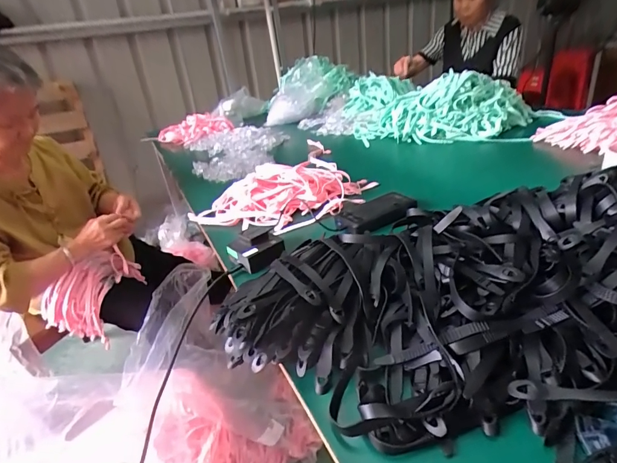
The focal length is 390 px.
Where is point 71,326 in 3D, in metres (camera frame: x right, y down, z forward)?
(-0.678, 0.270, 1.104)

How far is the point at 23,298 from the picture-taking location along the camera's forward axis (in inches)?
37.98

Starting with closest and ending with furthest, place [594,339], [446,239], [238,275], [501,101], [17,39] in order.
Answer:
[594,339] < [446,239] < [238,275] < [501,101] < [17,39]

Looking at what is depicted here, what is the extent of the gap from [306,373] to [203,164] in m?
0.998

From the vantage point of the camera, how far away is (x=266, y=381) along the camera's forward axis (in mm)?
1307

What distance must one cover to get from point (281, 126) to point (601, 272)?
1.478 metres

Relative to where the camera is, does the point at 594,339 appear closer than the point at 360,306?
Yes

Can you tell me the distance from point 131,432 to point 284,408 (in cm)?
42.5

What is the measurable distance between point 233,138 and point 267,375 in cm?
88.0

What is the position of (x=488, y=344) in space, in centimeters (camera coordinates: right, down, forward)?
(18.2, 11.5, 39.2)

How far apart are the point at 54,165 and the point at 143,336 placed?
0.589 m

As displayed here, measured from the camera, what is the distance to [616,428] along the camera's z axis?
1.117 ft

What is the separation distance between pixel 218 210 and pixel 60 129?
206.1 centimetres

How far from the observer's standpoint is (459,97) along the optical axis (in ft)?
3.828

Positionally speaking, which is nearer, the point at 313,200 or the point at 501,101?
the point at 313,200

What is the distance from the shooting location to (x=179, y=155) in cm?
165.6

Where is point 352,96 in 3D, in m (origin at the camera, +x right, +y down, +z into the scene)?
(0.189, -0.574, 1.642)

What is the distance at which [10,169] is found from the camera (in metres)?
1.006

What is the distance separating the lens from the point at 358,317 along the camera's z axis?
47.3 cm

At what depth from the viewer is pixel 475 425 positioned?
0.358m

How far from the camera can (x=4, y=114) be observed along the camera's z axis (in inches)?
34.49

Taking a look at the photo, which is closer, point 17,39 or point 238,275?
point 238,275

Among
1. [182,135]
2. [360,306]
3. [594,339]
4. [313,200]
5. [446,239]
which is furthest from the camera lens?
[182,135]
